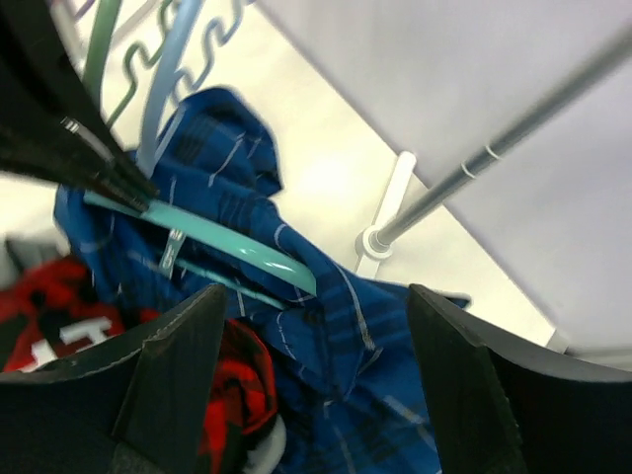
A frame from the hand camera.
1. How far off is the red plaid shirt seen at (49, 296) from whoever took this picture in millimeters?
About 258 mm
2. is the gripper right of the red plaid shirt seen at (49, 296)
Yep
